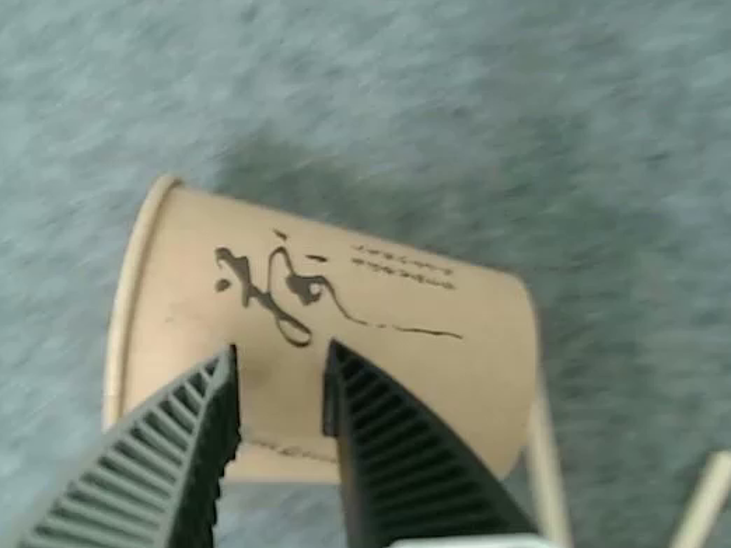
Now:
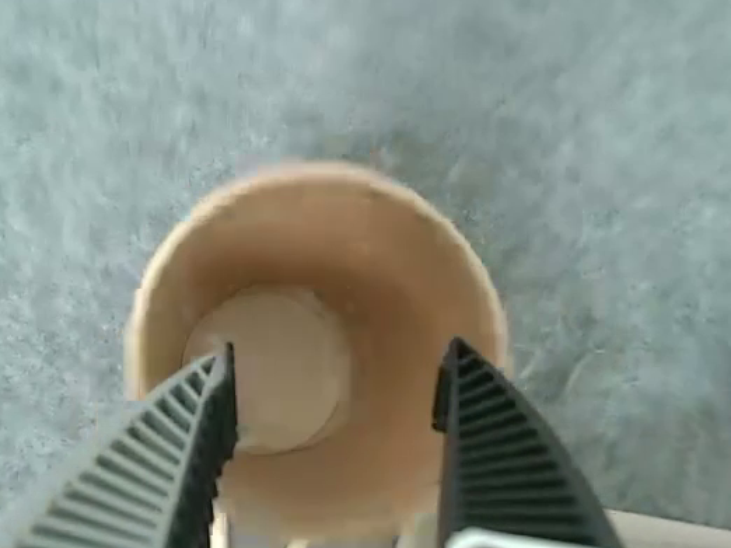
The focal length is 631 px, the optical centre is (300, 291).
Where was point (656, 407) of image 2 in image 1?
out of view
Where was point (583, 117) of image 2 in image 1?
out of view
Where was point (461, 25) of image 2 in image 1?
out of view
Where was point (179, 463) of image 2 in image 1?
on the gripper
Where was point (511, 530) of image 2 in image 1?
on the gripper
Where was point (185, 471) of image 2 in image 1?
on the gripper
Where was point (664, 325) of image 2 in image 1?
out of view
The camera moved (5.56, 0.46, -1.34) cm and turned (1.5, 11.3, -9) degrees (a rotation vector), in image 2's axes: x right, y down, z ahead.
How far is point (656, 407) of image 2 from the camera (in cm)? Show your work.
In image 1: out of view, so can't triangulate
Depth ≈ 23.3 cm
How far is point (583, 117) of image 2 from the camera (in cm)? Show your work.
In image 1: out of view, so can't triangulate
Depth ≈ 23.3 cm
